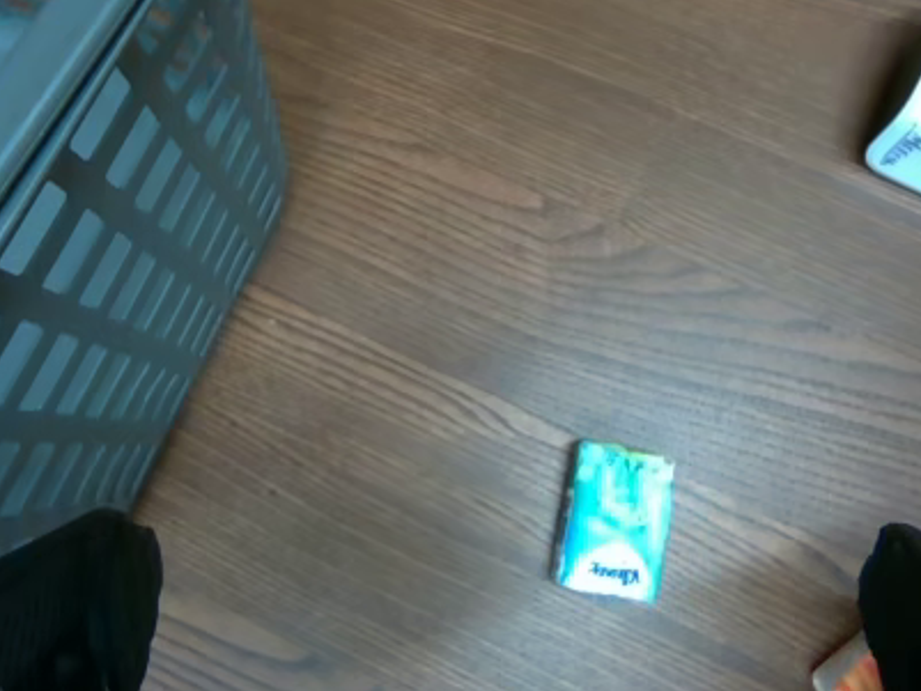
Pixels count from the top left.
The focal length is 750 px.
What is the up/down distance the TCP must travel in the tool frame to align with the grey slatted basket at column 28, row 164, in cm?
up: 2.7

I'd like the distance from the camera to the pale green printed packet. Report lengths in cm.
38.7

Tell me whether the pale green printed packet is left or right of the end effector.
right

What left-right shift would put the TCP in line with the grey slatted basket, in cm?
left: 10.3

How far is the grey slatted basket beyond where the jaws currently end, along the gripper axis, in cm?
8.7

